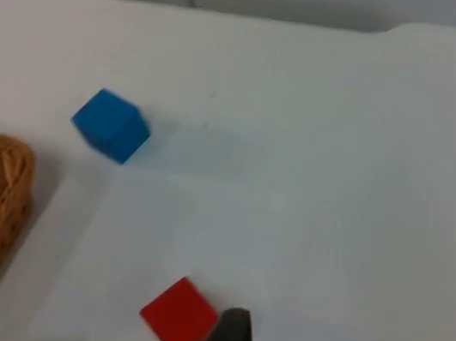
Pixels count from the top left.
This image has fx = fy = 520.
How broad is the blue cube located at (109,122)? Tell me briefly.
The width of the blue cube located at (109,122) is 6.6 centimeters.
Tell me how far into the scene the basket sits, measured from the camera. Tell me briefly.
From the viewpoint of this photo, the basket is 48.8 centimeters away.
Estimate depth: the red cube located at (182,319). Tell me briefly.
Along the camera's viewing axis, the red cube located at (182,319) is 42.3 centimeters out.
